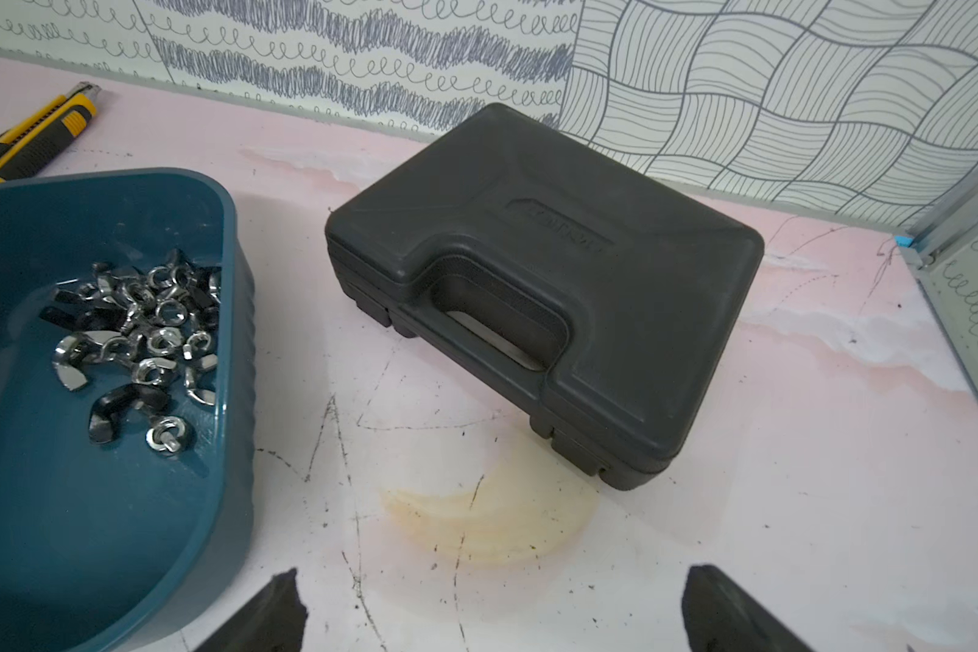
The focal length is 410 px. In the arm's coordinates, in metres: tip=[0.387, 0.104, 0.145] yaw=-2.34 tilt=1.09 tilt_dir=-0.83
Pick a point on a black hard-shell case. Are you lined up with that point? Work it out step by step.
Black hard-shell case: pixel (545, 272)
Where the gripper would land if lowered vertically: (465, 633)
Gap right in the picture ≈ 0.034 m
Gap up in the picture ≈ 0.159 m
Picture right, in the arm's axes = (cos(yaw), sin(yaw)) = (cos(-2.34), sin(-2.34)) = (-0.696, -0.718)
Picture up, in the arm's axes = (-sin(yaw), cos(yaw)) = (0.718, -0.696)
Move = gap right × picture right + gap up × picture up = 0.034 × (-0.696, -0.718) + 0.159 × (0.718, -0.696) = (0.090, -0.135) m
Goal = tip + move = (0.387, 0.104) + (0.090, -0.135) = (0.477, -0.031) m
Distance to move = √(0.090² + (-0.135)²) = 0.162 m
Lined up (within 0.02 m)? 0.162 ≥ 0.02, so no
